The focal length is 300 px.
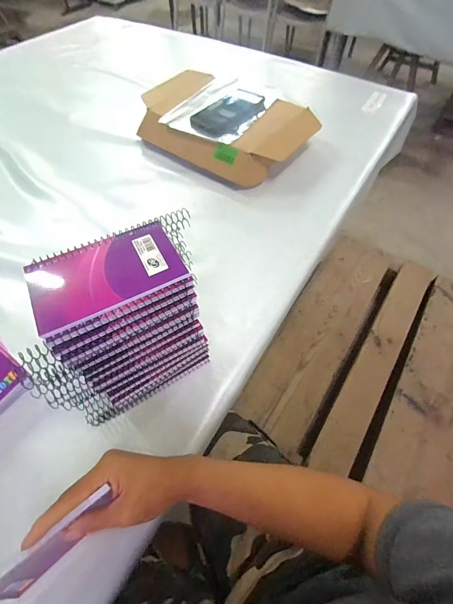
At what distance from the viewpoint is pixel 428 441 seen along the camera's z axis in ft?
3.104

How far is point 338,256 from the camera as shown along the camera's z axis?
1335 mm

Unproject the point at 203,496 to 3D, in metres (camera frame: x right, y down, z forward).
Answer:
(-0.023, 0.195, 0.300)

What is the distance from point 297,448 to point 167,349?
0.818 m

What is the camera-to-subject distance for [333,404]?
101.5 cm

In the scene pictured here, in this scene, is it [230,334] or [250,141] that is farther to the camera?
[250,141]

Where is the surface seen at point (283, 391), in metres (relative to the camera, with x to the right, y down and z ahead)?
(0.198, 0.309, 1.034)

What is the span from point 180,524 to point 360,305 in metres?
0.988

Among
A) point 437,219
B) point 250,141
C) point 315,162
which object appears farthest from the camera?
point 437,219

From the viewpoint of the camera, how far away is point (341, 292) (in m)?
1.233

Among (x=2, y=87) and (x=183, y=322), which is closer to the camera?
(x=183, y=322)

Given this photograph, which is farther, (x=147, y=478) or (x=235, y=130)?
(x=235, y=130)

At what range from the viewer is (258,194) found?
61.0cm

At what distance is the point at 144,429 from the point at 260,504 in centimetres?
15.8

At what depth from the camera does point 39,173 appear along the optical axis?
0.658 meters

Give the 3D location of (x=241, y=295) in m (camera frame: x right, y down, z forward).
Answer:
(0.025, -0.010, 0.482)

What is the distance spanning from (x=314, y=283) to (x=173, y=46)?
3.203 ft

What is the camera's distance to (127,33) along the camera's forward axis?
0.976 meters

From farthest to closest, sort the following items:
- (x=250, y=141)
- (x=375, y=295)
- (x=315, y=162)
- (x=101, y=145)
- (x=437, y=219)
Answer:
1. (x=437, y=219)
2. (x=375, y=295)
3. (x=101, y=145)
4. (x=315, y=162)
5. (x=250, y=141)

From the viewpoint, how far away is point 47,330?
0.237 m

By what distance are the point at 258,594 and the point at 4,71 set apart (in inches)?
50.85

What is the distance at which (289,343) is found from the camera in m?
1.098

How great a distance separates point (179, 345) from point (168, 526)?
44.9cm
